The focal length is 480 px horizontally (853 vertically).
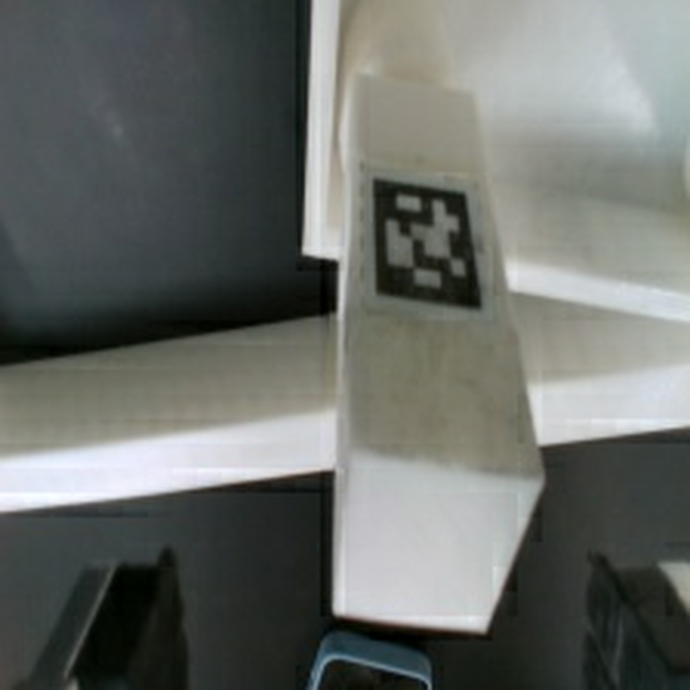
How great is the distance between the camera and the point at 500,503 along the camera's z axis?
0.079 metres

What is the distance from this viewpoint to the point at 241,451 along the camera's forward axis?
0.188 m

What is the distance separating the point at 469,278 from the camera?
9.3 cm

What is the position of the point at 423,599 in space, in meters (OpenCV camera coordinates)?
(0.014, 0.028, 0.092)

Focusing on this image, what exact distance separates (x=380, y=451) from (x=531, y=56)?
0.108 m

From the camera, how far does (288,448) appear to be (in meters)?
0.187

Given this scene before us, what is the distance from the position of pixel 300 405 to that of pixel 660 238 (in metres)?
0.130

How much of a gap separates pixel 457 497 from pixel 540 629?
0.273 meters

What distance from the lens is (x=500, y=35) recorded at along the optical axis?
0.148 metres

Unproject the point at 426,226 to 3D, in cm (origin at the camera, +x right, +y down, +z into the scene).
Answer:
(1.5, -1.3, 9.8)

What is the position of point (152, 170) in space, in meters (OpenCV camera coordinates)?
(-0.070, -0.034, 0.172)

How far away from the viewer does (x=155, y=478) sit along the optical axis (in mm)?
193

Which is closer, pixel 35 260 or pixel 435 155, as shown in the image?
pixel 435 155

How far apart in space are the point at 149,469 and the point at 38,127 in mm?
79

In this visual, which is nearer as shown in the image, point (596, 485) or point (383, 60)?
point (383, 60)

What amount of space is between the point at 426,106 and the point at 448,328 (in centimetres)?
4.0

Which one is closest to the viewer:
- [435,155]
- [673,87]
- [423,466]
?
[423,466]

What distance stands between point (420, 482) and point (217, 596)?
0.248 m

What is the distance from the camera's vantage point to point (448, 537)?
3.28 inches

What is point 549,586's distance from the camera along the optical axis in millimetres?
292

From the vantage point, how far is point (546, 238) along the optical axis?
6.23 inches

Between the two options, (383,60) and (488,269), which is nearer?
(488,269)

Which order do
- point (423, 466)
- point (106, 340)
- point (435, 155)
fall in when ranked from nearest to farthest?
point (423, 466)
point (435, 155)
point (106, 340)
